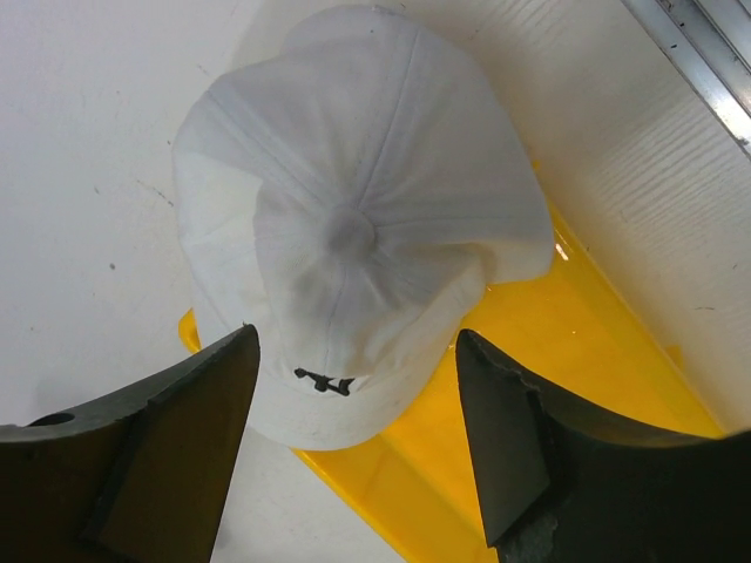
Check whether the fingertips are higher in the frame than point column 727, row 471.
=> Yes.
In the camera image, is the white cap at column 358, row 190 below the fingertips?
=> No.
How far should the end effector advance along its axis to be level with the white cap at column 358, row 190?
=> Still 2.7 centimeters.
